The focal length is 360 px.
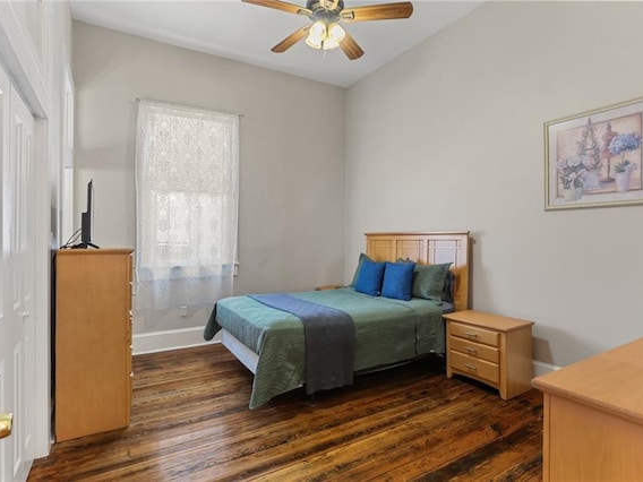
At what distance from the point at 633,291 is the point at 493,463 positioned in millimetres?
1555

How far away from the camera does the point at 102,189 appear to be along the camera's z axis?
3.71 meters

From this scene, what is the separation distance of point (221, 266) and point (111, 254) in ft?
6.59

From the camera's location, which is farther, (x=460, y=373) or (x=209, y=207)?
(x=209, y=207)

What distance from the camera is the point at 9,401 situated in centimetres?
148

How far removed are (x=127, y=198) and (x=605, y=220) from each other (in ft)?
14.2

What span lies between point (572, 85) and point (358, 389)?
296 centimetres

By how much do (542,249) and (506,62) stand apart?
67.1 inches

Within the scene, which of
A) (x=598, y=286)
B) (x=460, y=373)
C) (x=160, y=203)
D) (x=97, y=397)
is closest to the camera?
(x=97, y=397)

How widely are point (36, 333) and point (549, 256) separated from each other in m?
3.61

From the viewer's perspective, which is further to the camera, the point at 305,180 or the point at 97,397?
the point at 305,180

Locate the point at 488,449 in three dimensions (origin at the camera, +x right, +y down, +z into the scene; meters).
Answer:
(0.99, 1.24, 2.17)

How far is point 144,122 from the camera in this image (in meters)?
3.83

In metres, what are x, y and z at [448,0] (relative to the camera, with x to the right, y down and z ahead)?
(1.18, -2.23, 3.38)

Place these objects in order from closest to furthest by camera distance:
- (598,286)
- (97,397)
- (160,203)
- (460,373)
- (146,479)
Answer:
(146,479)
(97,397)
(598,286)
(460,373)
(160,203)

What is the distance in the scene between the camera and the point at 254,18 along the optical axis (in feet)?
11.7

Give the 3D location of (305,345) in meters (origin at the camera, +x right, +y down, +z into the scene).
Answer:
(-0.12, 0.79, 2.70)

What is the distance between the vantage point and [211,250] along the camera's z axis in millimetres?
4206

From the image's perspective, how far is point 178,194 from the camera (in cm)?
401

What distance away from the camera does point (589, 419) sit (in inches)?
42.1

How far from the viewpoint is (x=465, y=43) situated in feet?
11.9

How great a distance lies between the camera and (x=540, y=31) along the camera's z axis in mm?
3029

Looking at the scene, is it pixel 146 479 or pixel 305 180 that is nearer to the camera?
pixel 146 479
